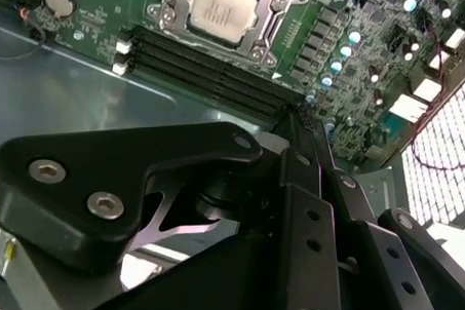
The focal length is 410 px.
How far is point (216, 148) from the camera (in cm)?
10.7
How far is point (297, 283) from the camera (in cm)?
7.1
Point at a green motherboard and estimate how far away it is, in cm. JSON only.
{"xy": [280, 6], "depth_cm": 28.3}
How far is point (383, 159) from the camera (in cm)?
33.4
